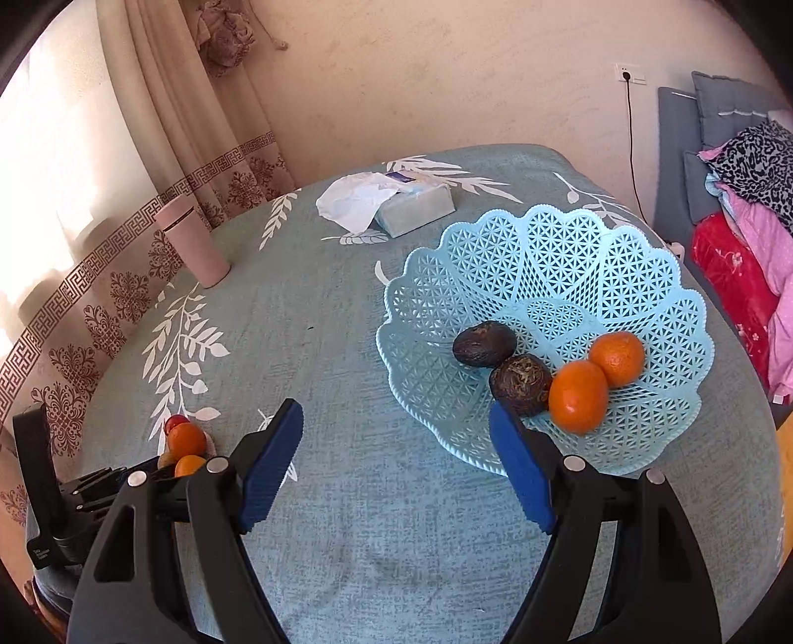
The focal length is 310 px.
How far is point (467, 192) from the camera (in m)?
0.387
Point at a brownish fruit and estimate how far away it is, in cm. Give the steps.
Position in the image: (488, 343)
Endpoints: (456, 358), (514, 333)
Span in the image = sqrt((514 - 456)^2 + (358 - 333)^2) = 63 px
Actual span: about 4.1 cm
Distance = focal length * actual span / span in the image = 310 * 4.1 / 63 = 20.2 cm
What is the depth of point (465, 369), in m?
0.200
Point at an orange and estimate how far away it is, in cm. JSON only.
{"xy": [579, 388], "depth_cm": 13.7}
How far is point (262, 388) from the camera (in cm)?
25.4
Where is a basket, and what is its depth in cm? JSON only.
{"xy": [551, 273], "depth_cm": 22.9}
